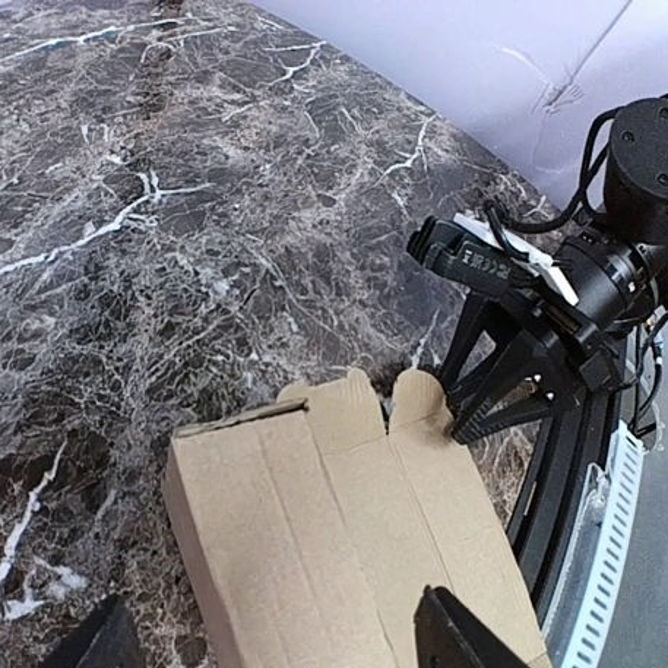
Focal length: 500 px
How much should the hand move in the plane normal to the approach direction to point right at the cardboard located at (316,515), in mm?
right: 15 mm, down: 35 mm

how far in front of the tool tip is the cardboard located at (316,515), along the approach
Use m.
0.071 m

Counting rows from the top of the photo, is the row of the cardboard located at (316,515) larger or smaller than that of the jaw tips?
smaller

